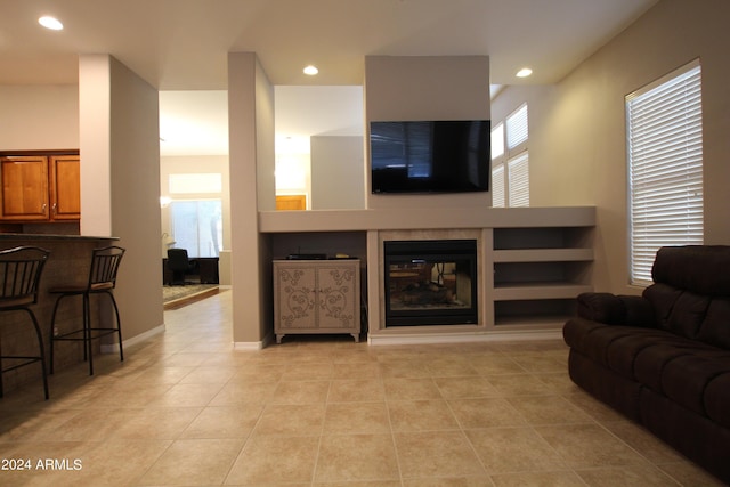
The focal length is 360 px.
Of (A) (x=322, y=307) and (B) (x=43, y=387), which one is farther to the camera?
(A) (x=322, y=307)

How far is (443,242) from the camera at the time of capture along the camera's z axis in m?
3.55

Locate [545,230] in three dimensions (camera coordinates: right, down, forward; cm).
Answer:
(206, -14, 409)

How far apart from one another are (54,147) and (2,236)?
2.35 m

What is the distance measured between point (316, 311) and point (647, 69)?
3.57m

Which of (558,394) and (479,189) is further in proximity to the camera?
(479,189)

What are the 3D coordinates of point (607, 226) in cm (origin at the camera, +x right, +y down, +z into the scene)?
(234, -16, 346)

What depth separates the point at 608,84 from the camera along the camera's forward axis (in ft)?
11.1

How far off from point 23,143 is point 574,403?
5.80 metres

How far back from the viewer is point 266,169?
12.5 feet

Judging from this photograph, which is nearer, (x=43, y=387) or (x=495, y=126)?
(x=43, y=387)

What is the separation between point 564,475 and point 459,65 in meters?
3.48

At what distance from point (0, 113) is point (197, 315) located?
3215 mm

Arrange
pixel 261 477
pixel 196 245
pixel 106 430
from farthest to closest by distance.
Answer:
pixel 196 245 → pixel 106 430 → pixel 261 477

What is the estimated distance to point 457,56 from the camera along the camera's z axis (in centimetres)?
361

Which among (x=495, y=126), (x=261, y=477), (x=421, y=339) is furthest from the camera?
(x=495, y=126)

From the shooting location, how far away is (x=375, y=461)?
165 cm

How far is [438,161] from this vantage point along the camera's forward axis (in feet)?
11.7

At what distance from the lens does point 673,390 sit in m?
1.60

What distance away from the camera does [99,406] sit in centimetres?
226

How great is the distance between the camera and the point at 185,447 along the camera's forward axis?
179cm

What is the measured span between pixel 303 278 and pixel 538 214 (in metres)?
2.41

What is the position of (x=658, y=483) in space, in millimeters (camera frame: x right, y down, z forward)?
(1191, 971, 1457)
